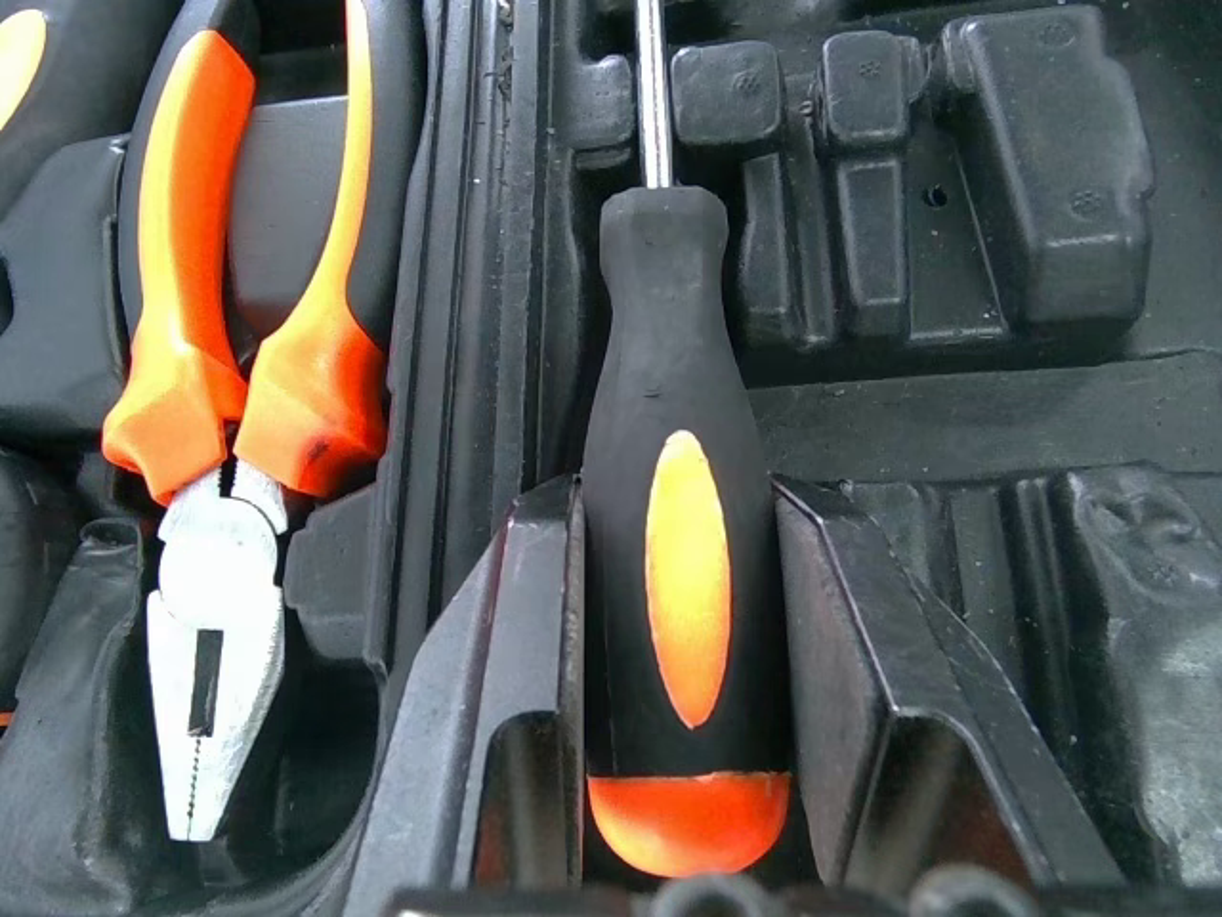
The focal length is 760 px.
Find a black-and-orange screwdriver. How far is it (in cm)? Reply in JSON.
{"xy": [682, 554], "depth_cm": 7.6}
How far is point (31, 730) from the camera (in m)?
0.109
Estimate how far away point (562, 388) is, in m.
0.110
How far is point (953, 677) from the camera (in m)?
0.058
